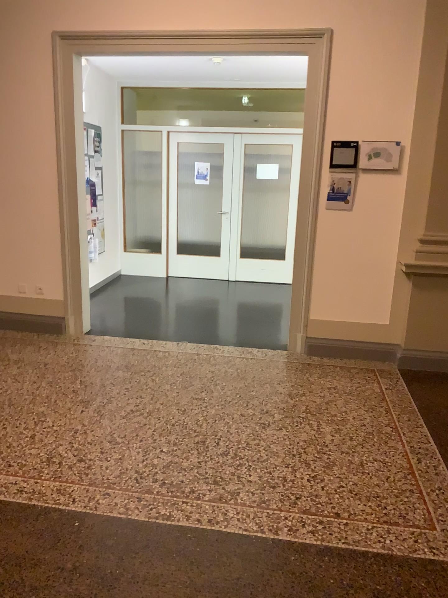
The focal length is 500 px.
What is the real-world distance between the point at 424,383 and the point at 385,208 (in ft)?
4.63

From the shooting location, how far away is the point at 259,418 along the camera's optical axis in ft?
10.5

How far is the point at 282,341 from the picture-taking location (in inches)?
182

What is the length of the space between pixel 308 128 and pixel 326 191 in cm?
52

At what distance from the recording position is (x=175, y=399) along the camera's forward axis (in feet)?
11.2

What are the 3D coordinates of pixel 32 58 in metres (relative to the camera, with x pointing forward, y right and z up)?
(4.20, -1.61, 1.98)

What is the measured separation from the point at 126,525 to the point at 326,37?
142 inches

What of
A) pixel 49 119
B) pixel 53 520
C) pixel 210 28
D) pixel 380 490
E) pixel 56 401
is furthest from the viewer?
pixel 49 119

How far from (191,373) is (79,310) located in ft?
4.73

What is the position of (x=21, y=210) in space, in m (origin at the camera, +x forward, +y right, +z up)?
(4.52, -1.84, 0.75)

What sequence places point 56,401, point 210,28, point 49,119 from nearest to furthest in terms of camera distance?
point 56,401, point 210,28, point 49,119

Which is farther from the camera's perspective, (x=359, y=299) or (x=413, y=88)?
(x=359, y=299)

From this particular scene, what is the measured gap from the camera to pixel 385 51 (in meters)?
3.78

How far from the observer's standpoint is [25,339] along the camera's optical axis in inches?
176

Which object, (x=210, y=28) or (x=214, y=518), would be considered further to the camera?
(x=210, y=28)

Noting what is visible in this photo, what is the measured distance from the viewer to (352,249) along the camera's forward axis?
4.15 metres

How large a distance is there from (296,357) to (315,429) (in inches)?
49.6

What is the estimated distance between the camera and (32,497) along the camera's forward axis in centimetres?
233

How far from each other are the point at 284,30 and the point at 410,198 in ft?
5.38

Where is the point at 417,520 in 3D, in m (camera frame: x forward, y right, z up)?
(2.26, 0.88, -1.04)

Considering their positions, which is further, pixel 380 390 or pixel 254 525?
pixel 380 390

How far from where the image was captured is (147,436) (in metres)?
2.91

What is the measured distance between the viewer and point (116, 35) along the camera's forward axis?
158 inches
